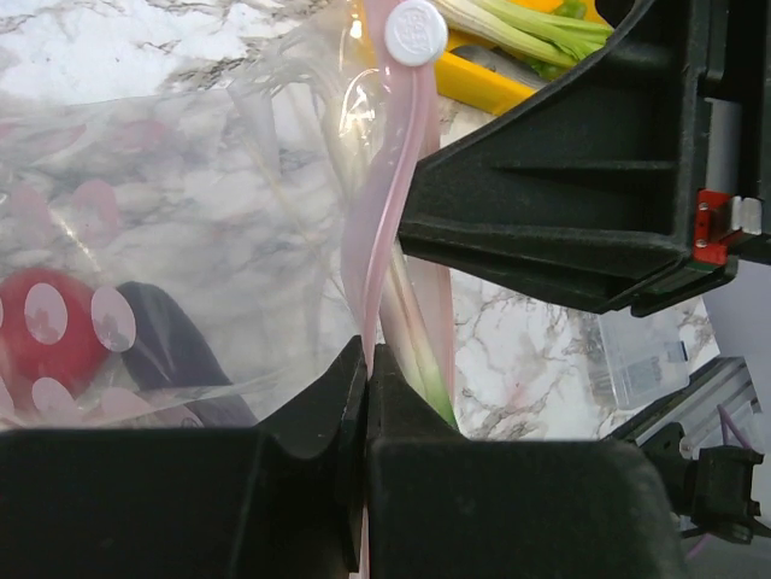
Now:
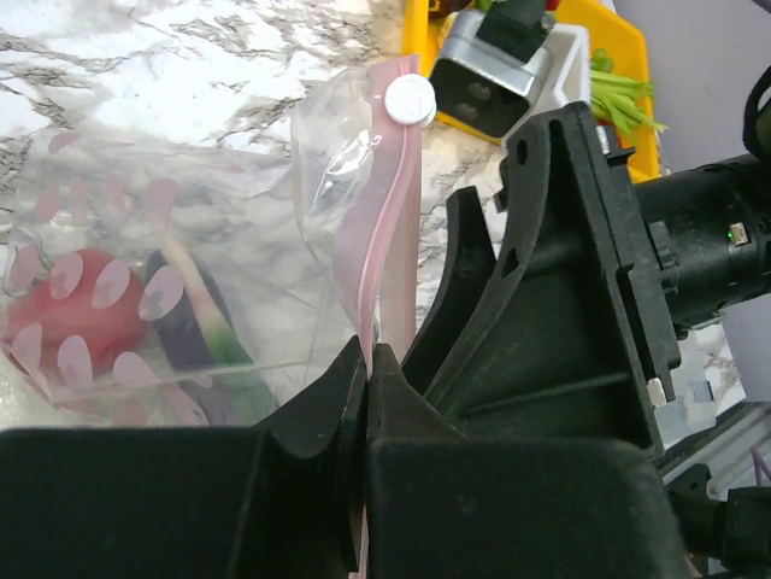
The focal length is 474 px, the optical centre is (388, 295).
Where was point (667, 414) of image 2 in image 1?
[640, 374]
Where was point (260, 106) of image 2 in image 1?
[196, 69]
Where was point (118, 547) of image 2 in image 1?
on the gripper
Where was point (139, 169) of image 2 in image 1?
[56, 145]
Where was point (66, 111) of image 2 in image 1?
out of view
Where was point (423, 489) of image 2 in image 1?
on the gripper
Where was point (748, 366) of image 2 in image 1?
[723, 322]
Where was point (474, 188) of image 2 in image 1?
moved
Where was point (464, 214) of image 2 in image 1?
moved
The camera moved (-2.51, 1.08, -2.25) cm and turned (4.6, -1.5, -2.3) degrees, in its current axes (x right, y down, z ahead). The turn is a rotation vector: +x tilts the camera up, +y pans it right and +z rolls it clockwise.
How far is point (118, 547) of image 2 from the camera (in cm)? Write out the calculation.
Match in image 1: it moves with the camera, so can't triangulate
Estimated depth ≈ 2.9 cm
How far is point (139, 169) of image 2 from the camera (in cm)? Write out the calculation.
Match in image 1: (56, 145)
Lens distortion: small
Without the rotation = (56, 145) rotated by (-4.6, 1.5, 2.3) degrees = (87, 176)
Parallax in x = 87 - 139 = -52 px
Pixels from centre = 87 - 388 = -301 px
Depth = (focal length * move right - pixels from centre * move ahead) / parallax = (474 * (-2.51) - (-301) * (-2.25)) / (-52) = (-1189.74 - 677.25) / (-52) = -1866.99 / (-52) = 35.9 cm
